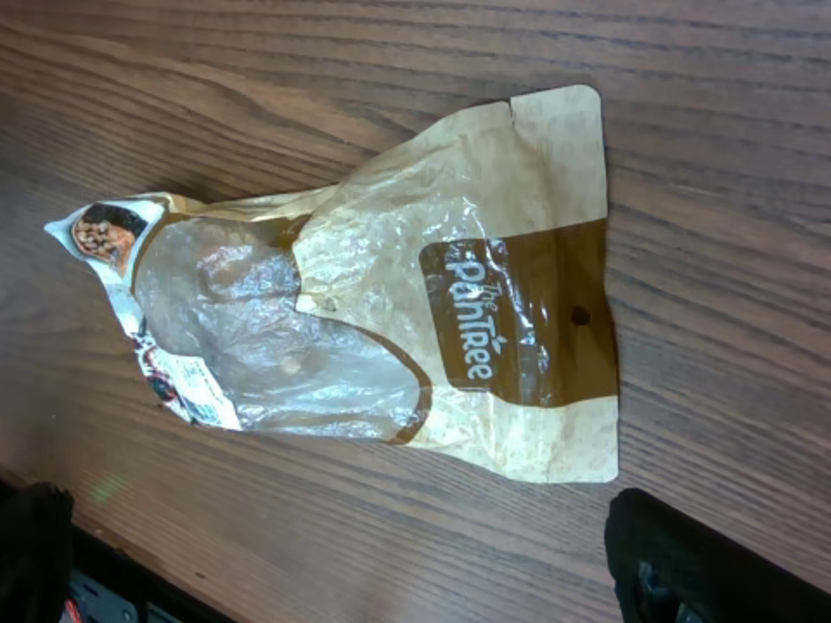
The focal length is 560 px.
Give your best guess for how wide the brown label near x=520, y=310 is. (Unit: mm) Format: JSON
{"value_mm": 62}
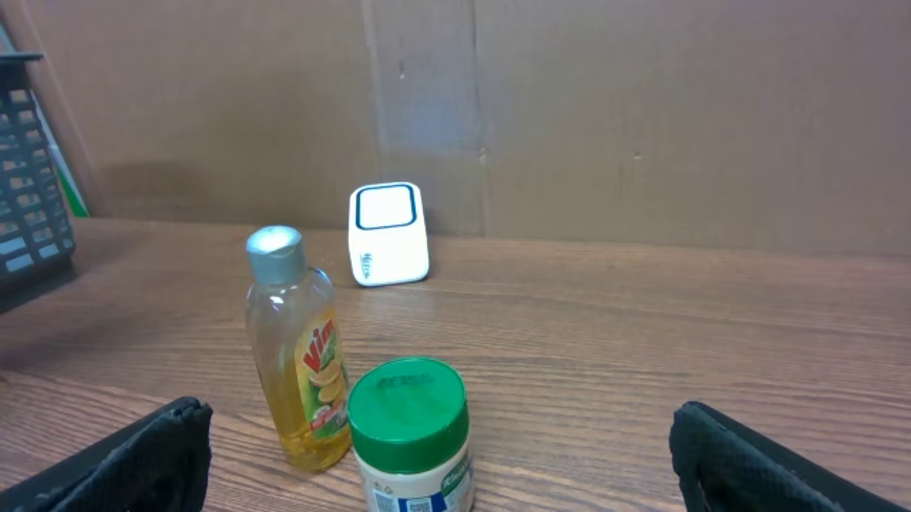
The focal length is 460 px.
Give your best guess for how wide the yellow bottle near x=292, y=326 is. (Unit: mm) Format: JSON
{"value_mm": 49}
